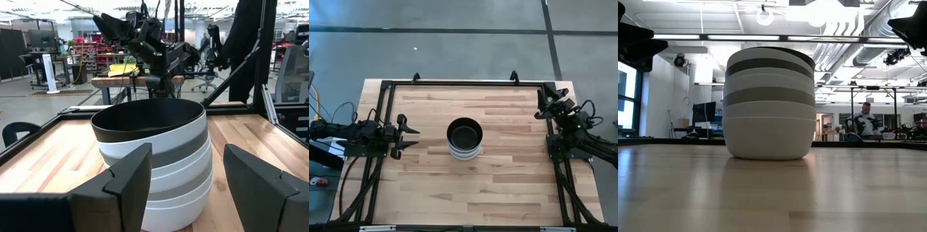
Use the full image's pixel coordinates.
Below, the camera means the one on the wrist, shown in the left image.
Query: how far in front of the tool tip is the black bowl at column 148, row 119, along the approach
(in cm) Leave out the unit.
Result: 24.5
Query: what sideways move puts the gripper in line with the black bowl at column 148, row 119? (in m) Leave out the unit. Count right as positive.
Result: -0.052
